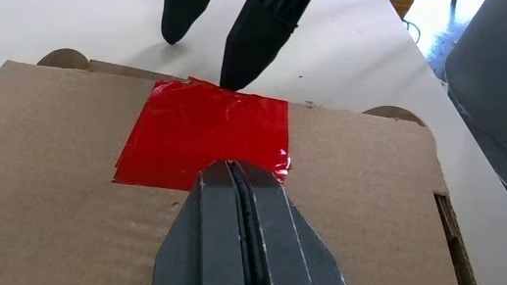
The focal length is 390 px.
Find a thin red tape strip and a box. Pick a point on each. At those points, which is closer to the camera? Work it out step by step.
Thin red tape strip: pixel (193, 124), depth ≈ 12.3 cm
Box: pixel (23, 254), depth ≈ 9.3 cm
Comparison: 9.3 < 12.3
Closer: box
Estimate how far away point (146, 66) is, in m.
0.247
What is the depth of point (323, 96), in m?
0.250
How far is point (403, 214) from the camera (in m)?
0.108
